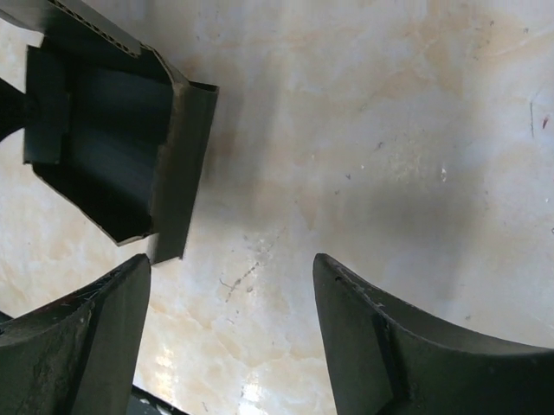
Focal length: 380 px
Identify the one closer to the camera: pixel (111,73) or pixel (294,253). -> pixel (294,253)
How long would a straight line from pixel (106,155) to pixel (152,154) be? I need it in inches. -> 1.6
What's the camera depth reading for pixel (307,379)? I need it in inches. -> 7.3
